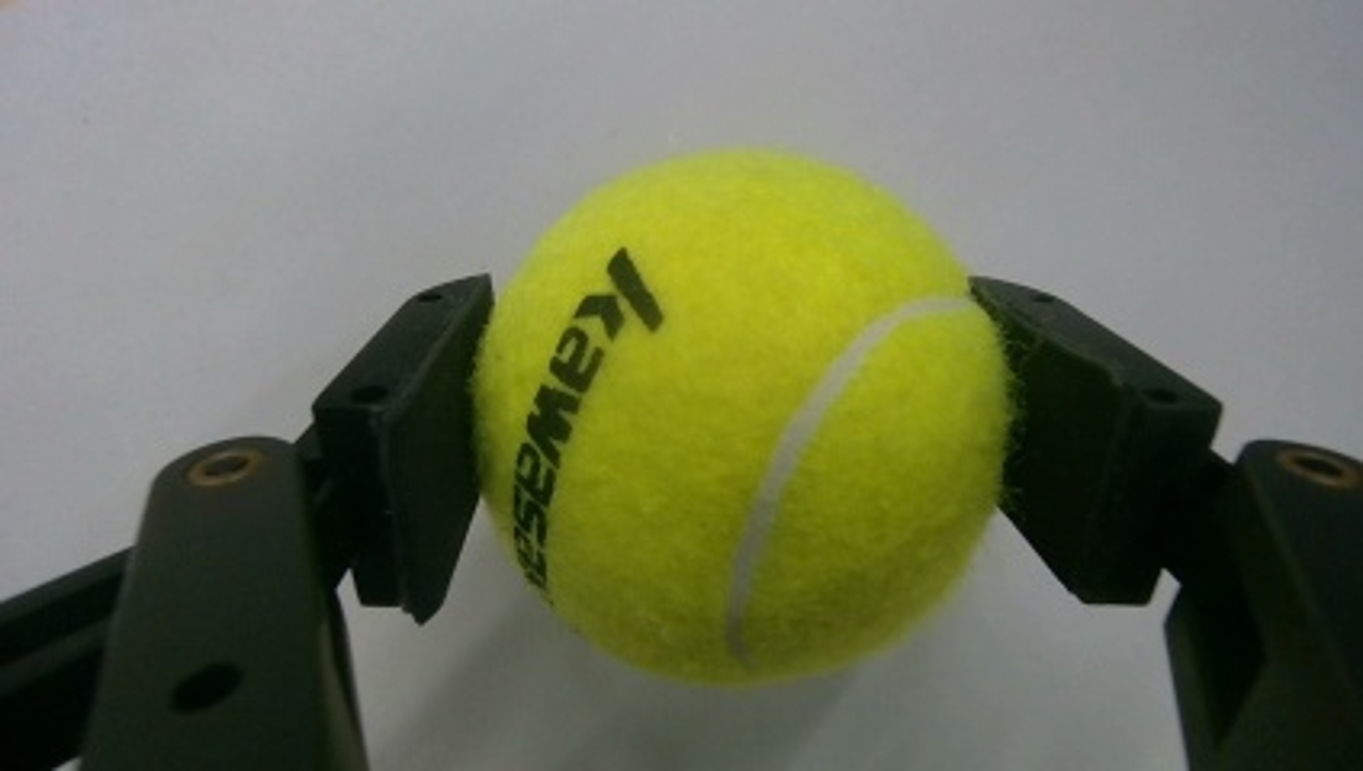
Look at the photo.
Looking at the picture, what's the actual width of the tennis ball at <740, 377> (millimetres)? about 66 millimetres
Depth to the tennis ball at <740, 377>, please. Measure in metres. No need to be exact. about 0.07 metres
